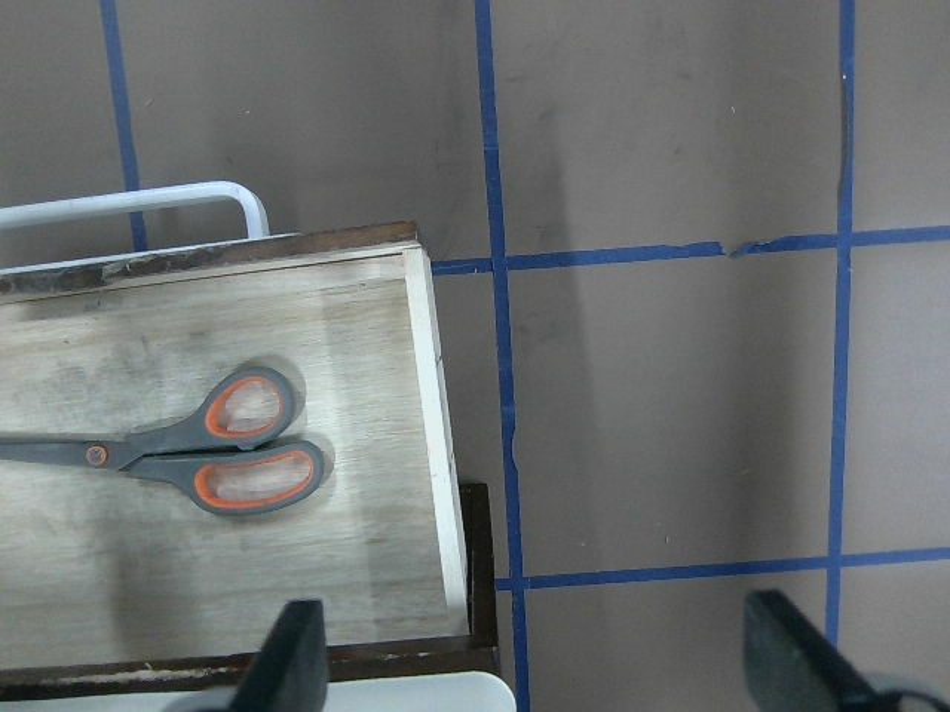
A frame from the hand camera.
For the fingertips to be even with the scissors seen at x=205, y=456, the arm must advance 0.213 m.
Aligning the TCP with the scissors seen at x=205, y=456 requires a shift to the left.
